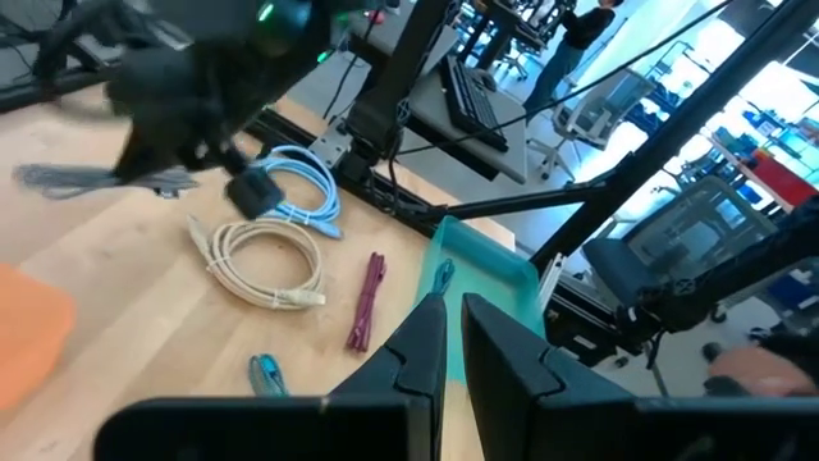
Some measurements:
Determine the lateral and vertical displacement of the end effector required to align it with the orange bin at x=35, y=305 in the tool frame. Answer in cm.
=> left by 29.1, down by 9.8
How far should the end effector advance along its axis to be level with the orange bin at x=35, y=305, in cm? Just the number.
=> 17.0
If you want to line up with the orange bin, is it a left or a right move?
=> left
